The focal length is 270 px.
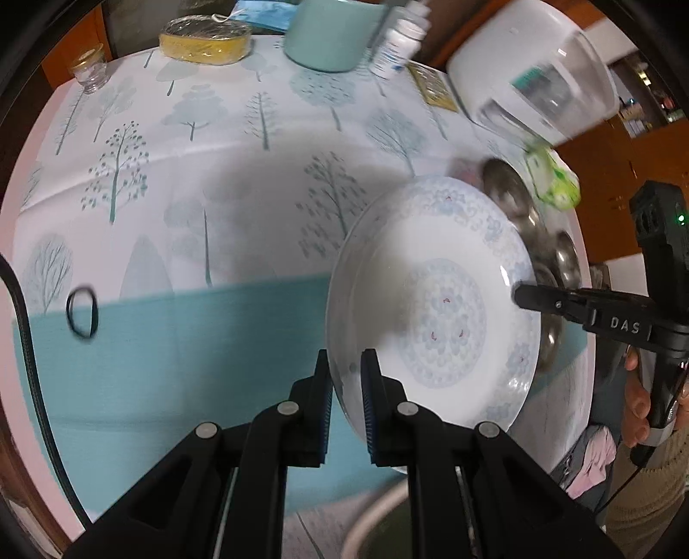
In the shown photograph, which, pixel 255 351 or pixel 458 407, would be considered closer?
pixel 458 407

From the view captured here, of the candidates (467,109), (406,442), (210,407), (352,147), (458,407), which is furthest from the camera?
(467,109)

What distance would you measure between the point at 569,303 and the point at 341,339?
165mm

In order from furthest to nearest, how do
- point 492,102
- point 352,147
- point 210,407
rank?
1. point 492,102
2. point 352,147
3. point 210,407

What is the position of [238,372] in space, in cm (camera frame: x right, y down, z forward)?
(-8.4, 6.5, 19.5)

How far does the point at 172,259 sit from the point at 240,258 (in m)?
0.060

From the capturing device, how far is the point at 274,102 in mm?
233

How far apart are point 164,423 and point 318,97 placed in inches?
14.68

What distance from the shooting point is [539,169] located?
37.1 centimetres

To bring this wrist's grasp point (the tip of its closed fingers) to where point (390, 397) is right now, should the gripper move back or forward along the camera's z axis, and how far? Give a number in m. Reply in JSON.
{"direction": "back", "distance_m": 0.049}

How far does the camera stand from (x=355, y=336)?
129 mm

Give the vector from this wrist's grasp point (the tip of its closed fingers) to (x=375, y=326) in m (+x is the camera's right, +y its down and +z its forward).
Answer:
(0.017, -0.017, 0.005)

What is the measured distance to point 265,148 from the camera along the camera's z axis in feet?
0.735

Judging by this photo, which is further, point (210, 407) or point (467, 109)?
point (467, 109)

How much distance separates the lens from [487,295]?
0.170 metres

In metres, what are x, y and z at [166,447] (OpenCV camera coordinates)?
(-0.152, 0.135, 0.161)

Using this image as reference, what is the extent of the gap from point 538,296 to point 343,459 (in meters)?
0.219

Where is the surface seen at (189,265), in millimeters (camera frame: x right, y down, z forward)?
(-126, -21, 191)

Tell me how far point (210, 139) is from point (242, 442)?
26.0 cm

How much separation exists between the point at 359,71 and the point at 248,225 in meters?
0.288

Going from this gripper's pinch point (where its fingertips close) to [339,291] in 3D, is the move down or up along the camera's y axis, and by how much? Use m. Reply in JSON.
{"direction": "up", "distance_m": 0.035}

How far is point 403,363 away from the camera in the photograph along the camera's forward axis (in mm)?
143

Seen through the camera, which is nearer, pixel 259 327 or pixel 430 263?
pixel 430 263

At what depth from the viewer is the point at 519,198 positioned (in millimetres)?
270

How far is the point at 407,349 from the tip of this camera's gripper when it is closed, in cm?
3.9

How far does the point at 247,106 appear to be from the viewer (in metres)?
0.222

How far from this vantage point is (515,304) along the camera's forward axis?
175 millimetres
